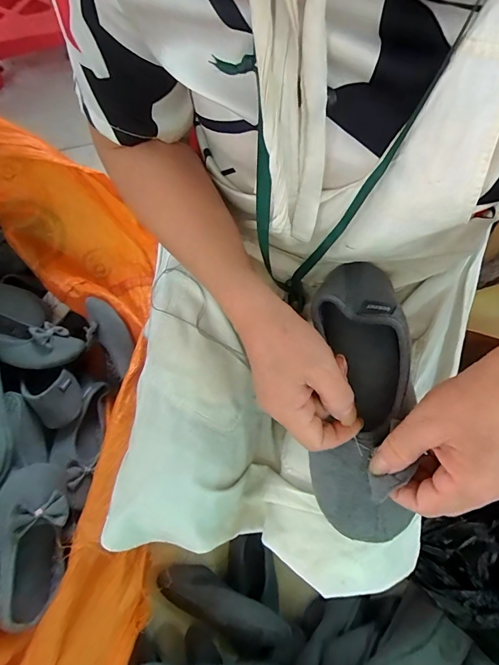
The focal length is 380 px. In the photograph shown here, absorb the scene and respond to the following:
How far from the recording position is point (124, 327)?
0.717 metres

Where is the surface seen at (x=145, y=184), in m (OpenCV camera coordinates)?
(-0.086, -0.122, 0.310)

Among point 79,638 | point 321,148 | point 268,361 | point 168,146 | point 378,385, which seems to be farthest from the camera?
point 79,638

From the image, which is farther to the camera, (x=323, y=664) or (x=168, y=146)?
(x=323, y=664)

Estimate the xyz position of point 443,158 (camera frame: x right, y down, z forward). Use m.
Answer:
(0.106, -0.095, 0.206)

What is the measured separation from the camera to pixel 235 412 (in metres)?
0.368

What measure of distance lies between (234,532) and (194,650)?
43.7 cm

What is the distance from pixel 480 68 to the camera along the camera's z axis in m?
0.165

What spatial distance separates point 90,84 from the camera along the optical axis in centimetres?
27.3

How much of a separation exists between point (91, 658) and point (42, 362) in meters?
0.463

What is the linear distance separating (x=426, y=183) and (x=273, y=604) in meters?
0.745

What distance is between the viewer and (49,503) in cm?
57.5

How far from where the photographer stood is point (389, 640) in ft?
1.891

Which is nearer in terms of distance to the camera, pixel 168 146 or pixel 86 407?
pixel 168 146

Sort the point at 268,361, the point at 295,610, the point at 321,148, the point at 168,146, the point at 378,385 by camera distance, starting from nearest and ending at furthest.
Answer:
1. the point at 321,148
2. the point at 268,361
3. the point at 168,146
4. the point at 378,385
5. the point at 295,610

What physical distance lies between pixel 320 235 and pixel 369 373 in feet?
0.452

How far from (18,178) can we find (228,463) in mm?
748

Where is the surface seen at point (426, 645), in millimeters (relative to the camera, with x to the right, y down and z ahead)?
(260, 459, 552)

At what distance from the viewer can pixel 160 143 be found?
0.306 m

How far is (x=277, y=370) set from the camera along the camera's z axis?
273 mm

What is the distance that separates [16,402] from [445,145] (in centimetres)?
74.0

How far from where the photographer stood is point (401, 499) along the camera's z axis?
0.272 m

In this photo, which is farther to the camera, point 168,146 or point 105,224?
point 105,224
